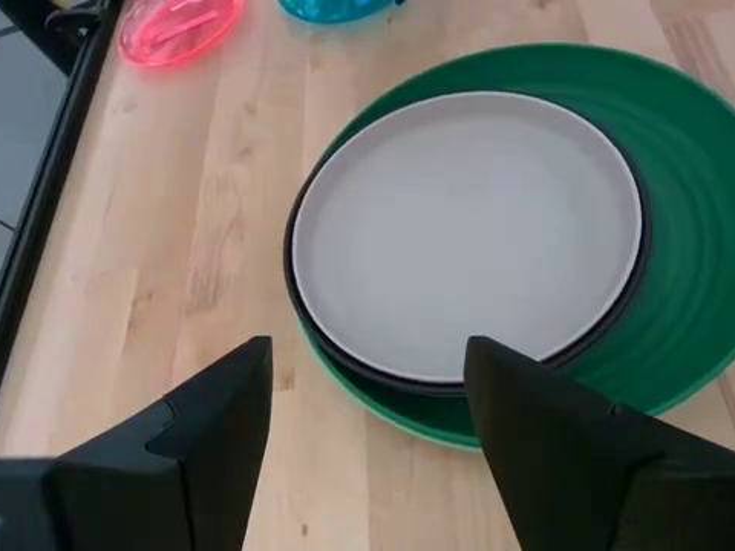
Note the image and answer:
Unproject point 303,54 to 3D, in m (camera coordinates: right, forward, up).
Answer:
(-0.061, 0.471, 0.211)

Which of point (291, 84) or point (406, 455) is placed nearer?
point (406, 455)

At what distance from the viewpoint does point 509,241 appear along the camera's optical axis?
0.951 ft

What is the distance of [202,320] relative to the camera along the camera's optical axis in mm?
358

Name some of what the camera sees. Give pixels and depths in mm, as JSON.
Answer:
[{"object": "white plate", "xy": [467, 230], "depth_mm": 301}]

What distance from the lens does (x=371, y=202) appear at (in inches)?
12.59

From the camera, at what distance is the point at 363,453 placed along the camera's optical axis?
0.953 feet

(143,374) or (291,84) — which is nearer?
(143,374)

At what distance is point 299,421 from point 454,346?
11.3cm

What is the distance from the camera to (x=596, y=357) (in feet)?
0.82

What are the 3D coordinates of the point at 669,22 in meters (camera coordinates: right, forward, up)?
(0.222, 0.385, 0.187)

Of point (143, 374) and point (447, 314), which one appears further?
point (143, 374)

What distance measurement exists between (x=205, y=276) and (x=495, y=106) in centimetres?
23.7

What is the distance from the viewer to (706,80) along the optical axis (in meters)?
0.35

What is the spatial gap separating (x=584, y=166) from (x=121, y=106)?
453 millimetres

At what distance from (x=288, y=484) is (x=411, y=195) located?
19.2 centimetres

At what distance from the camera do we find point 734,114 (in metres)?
0.26

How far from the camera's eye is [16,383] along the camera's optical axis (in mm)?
370
